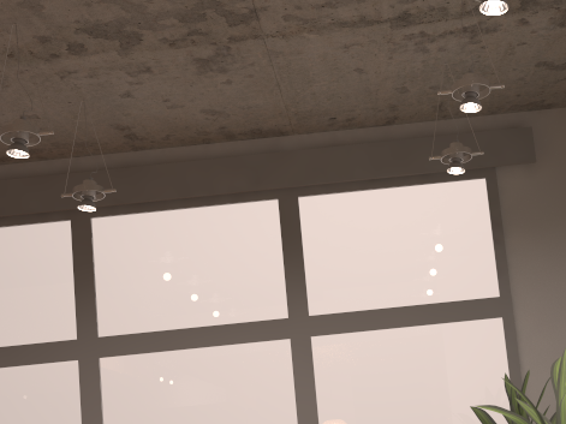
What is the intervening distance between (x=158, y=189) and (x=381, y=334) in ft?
4.26

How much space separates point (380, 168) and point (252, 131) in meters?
0.64

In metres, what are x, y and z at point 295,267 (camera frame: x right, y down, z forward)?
(0.06, 0.27, 5.13)

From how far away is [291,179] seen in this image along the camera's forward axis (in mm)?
5188

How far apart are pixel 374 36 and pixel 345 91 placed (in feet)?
2.03

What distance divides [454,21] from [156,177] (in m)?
1.85

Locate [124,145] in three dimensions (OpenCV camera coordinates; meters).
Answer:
(-0.76, -0.32, 5.25)

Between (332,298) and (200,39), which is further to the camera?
(332,298)

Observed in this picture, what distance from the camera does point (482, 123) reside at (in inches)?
205

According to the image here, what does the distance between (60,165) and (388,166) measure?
5.33 feet

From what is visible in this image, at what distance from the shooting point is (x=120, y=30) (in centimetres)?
391

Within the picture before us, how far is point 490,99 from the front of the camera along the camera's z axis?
4.97 m

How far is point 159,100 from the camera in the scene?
15.3 feet

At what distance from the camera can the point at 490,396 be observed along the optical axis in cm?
490

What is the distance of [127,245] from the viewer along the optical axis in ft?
17.2

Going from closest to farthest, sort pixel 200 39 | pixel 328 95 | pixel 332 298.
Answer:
pixel 200 39 < pixel 328 95 < pixel 332 298

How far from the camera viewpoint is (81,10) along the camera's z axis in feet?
12.2

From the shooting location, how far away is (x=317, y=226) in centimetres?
517

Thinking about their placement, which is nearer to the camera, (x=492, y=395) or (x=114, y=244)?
(x=492, y=395)

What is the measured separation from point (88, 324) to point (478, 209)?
1.97 metres

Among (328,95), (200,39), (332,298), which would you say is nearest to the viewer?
(200,39)

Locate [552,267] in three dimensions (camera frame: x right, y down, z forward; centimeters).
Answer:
(129, 26, 501)

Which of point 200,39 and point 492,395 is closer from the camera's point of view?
point 200,39
